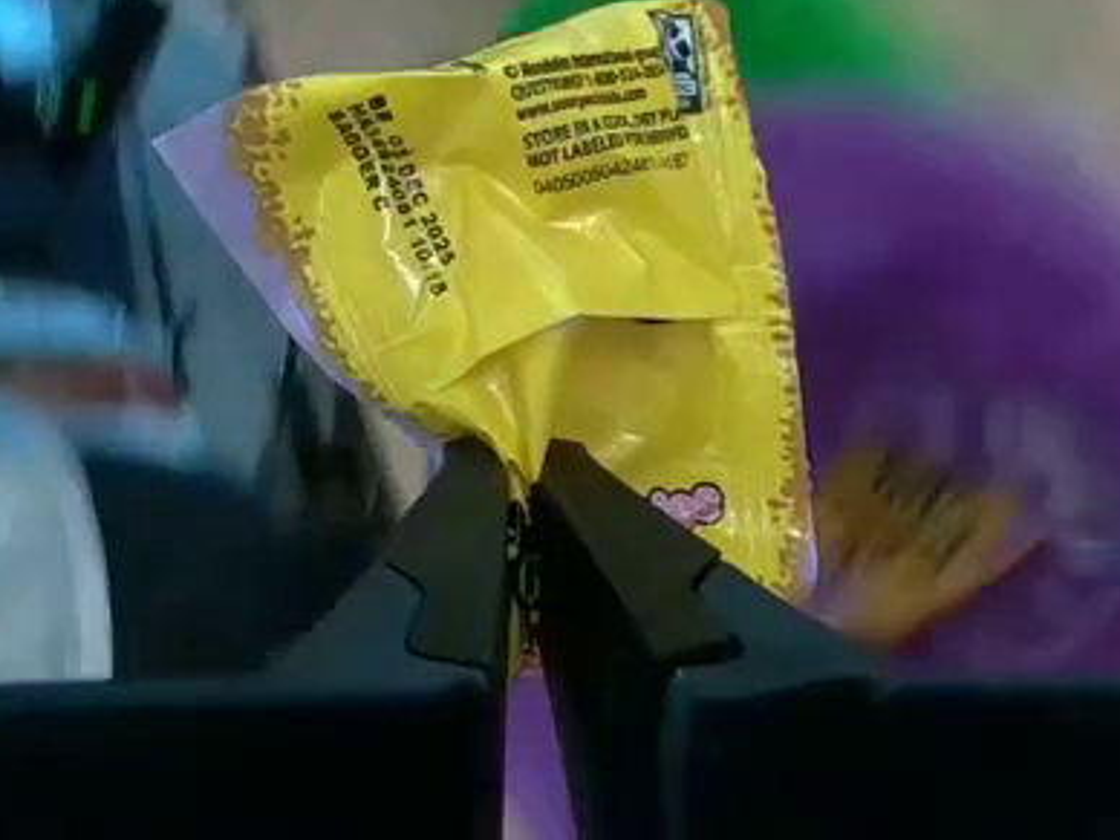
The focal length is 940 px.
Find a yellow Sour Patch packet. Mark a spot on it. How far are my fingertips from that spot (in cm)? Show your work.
Where the fingertips would meet: at (534, 482), depth ≈ 10.9 cm
Yellow Sour Patch packet: at (515, 206), depth ≈ 11.0 cm
Forward = object depth - fingertip depth = 11.0 - 10.9 = 0.1 cm
Right of the fingertips ≈ -0.2 cm
Down from the fingertips ≈ -3.2 cm
Straight-line distance = sqrt(forward^2 + right^2 + down^2) = sqrt(0.1^2 + (-0.2)^2 + (-3.2)^2) = 3.2 cm
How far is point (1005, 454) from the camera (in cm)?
25.9
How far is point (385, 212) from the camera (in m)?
0.107
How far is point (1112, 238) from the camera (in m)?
0.249
